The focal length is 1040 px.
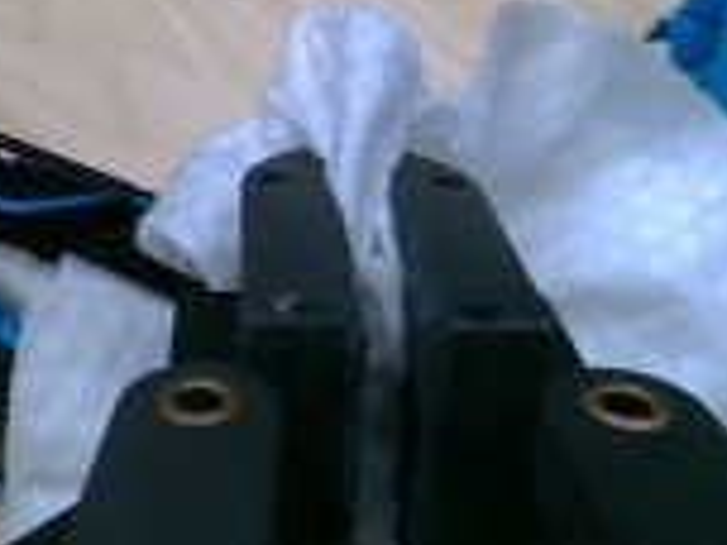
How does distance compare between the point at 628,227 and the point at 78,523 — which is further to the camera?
the point at 628,227

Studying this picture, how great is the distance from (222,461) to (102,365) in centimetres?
4.9

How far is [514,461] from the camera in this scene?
7.8cm

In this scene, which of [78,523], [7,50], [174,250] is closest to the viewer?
[78,523]

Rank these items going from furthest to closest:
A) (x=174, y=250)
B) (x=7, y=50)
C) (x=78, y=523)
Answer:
(x=7, y=50)
(x=174, y=250)
(x=78, y=523)

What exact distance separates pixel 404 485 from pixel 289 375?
0.016 metres

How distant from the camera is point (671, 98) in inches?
5.10

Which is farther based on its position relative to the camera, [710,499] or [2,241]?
[2,241]

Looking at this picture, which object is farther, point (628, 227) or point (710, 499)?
point (628, 227)

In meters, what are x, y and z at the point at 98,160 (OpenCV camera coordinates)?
(-0.056, -0.023, 0.212)

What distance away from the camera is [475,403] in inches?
3.03

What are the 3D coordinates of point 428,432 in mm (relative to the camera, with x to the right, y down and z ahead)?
(4, 11, 79)

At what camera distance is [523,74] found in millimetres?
122

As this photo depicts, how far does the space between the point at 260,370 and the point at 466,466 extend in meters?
0.016

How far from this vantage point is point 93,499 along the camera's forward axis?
6.1 cm

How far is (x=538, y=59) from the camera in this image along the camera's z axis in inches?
4.83

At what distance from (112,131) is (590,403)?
0.165 meters

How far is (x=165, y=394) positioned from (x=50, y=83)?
0.170m

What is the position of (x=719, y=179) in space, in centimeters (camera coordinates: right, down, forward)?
(4.0, -1.1, 12.3)

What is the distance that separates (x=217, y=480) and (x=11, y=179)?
7.0cm

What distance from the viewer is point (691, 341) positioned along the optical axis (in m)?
0.117

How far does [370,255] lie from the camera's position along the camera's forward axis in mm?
96

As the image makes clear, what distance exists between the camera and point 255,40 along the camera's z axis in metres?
0.235
